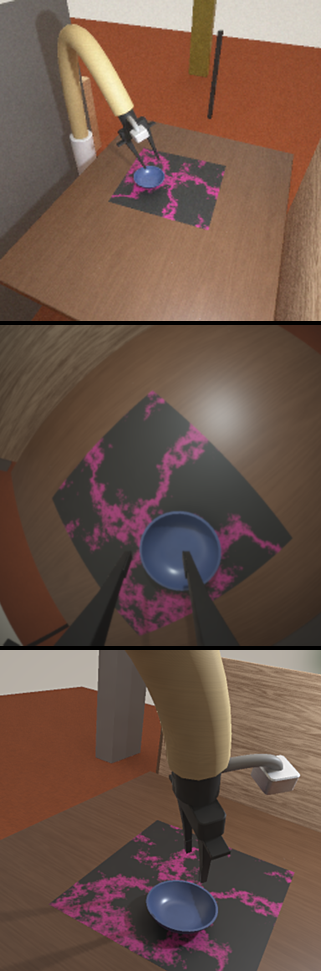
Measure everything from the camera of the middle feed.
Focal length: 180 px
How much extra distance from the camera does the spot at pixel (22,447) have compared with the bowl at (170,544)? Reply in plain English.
The camera's distance to the spot at pixel (22,447) is greater than its distance to the bowl at (170,544) by 22.5 centimetres.
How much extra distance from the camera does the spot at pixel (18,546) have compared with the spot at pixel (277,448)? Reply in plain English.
The camera's distance to the spot at pixel (18,546) is greater than its distance to the spot at pixel (277,448) by 148.3 centimetres.
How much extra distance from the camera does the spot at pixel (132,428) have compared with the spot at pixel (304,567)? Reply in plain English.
The camera's distance to the spot at pixel (132,428) is greater than its distance to the spot at pixel (304,567) by 11.4 centimetres.
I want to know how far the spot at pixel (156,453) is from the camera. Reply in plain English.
The range from the camera to the spot at pixel (156,453) is 26.3 centimetres.
